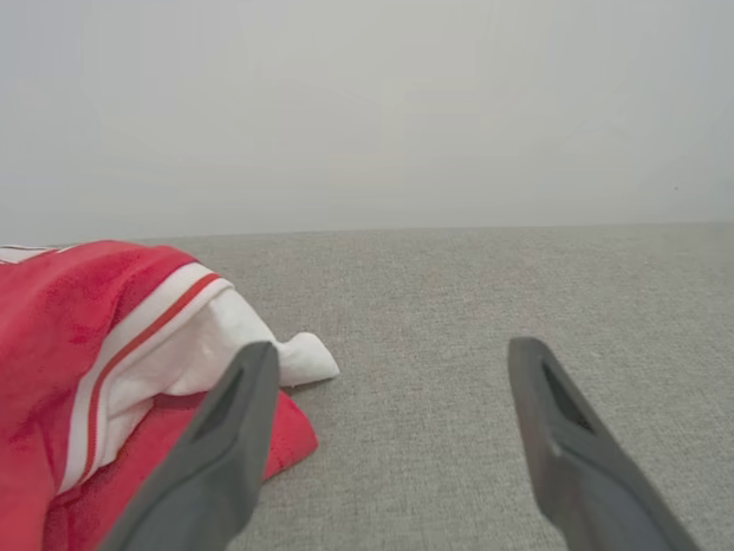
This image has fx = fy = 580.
Tell me the distance from the viewpoint to the spot at pixel [105, 135]. -> 58.6 centimetres.
I'd like the distance from the camera to the spot at pixel [186, 95]. -> 57.5 centimetres.
Quick one: depth of the spot at pixel [433, 18]? -> 55.8 centimetres.
In this picture, how far from the camera is the spot at pixel [453, 533]? -> 20.7 centimetres.
